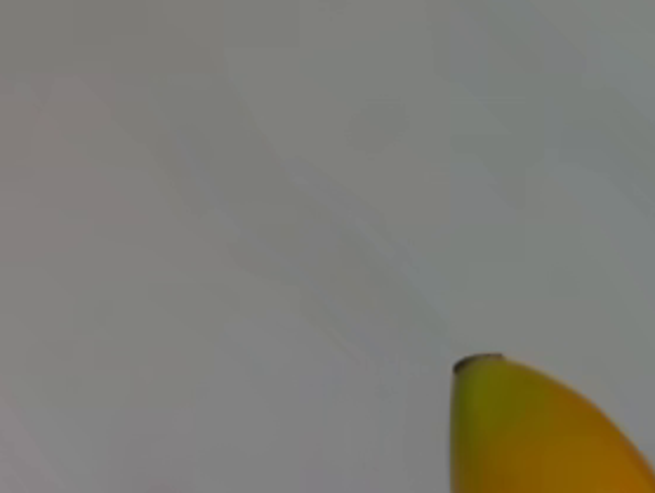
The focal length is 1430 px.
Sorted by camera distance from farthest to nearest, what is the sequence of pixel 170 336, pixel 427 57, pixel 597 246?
pixel 427 57, pixel 597 246, pixel 170 336

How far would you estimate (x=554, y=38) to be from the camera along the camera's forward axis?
556 millimetres

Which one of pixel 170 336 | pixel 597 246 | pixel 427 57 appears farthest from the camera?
pixel 427 57

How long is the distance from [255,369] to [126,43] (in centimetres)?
14.9

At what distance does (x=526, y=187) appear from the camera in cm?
49.5

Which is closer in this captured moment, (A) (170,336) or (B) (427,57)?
(A) (170,336)

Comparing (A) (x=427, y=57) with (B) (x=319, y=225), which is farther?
(A) (x=427, y=57)

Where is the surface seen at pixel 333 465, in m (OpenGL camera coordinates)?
(0.001, -0.062, -0.403)

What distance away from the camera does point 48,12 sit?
520 mm

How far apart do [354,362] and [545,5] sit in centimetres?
20.5

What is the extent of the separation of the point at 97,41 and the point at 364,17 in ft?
0.328

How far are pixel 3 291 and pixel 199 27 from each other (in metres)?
0.142

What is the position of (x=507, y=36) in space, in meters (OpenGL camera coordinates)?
(0.069, 0.080, -0.552)

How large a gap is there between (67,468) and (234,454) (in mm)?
45

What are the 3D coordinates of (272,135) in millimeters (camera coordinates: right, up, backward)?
(-19, 38, -494)

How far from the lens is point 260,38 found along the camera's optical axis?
529 mm

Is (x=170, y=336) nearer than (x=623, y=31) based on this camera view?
Yes

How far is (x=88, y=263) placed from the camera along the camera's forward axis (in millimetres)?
443

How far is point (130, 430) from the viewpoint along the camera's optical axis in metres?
0.403

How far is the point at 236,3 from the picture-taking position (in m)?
0.540

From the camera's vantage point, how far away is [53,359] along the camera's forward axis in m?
0.416

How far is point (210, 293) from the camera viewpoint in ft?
1.447
